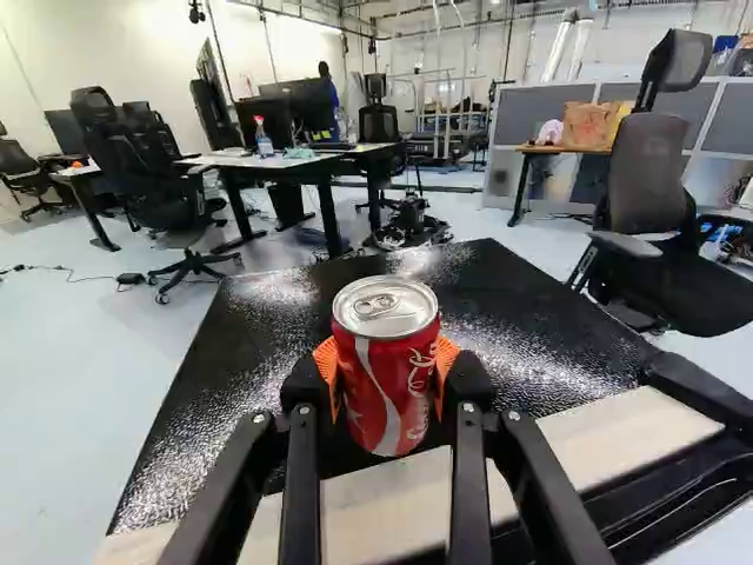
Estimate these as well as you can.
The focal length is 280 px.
The estimated width of the red-and-silver drink can is 49 mm.
End to end, the red-and-silver drink can spans about 114 mm.
